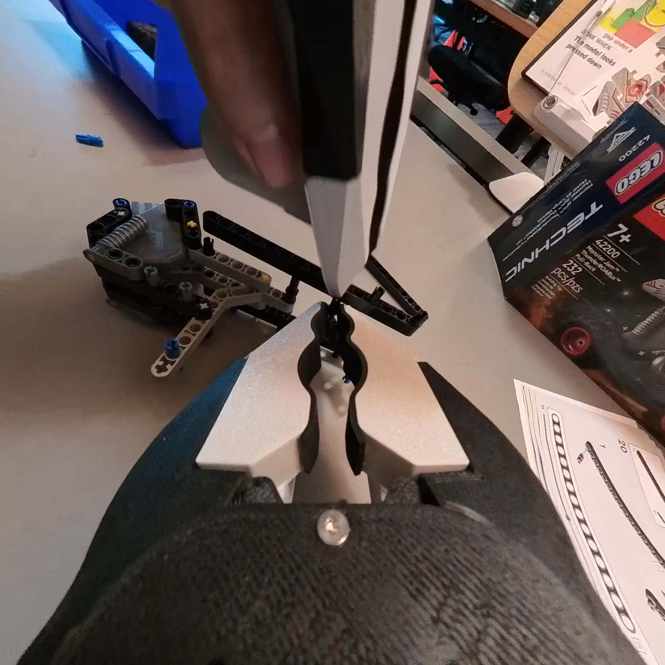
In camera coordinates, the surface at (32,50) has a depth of 24.4cm.
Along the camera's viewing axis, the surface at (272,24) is 5.7cm out.
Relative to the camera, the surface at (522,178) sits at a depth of 43.5cm.
